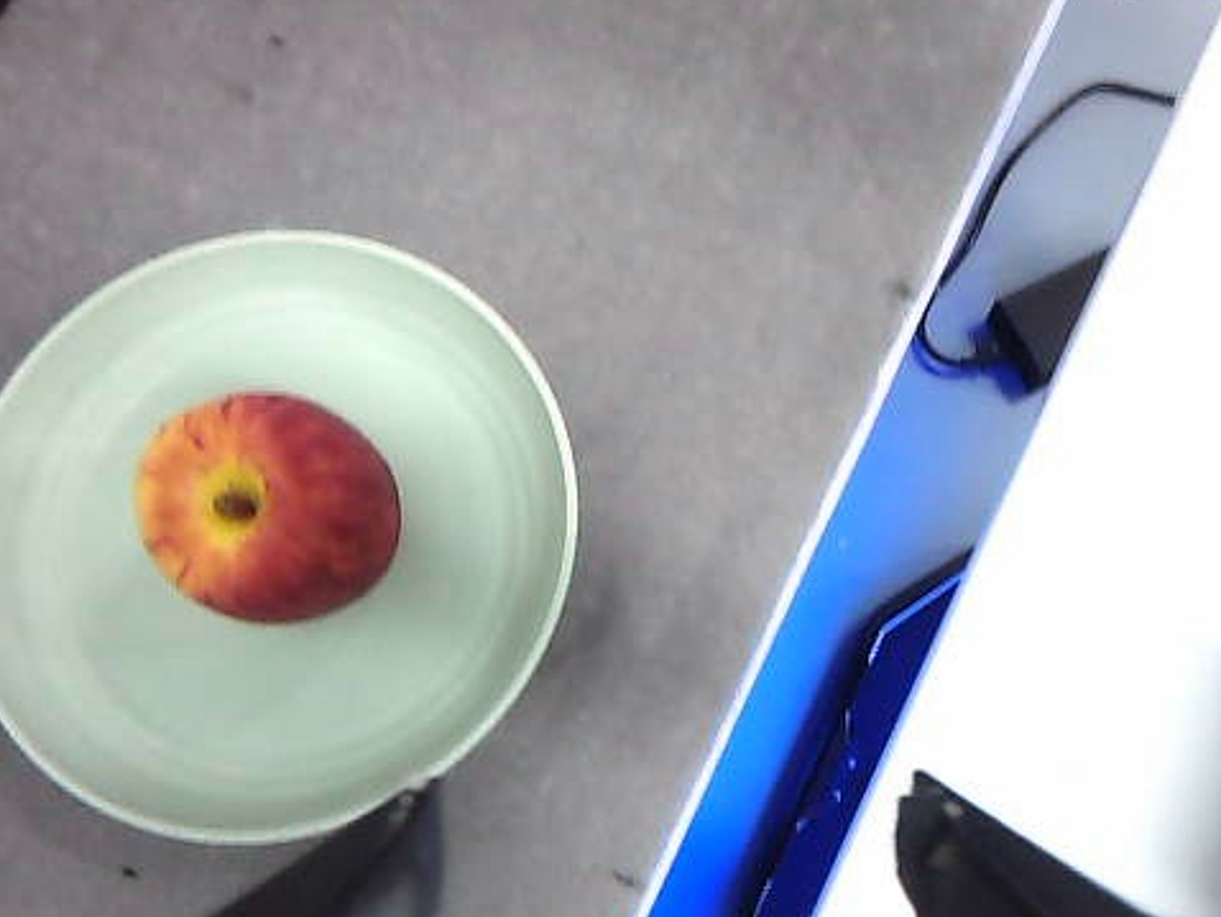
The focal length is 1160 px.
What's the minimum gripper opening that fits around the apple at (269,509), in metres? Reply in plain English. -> The width across the apple at (269,509) works out to 0.076 m.
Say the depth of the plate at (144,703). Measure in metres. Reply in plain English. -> The plate at (144,703) sits 0.378 m from the camera.
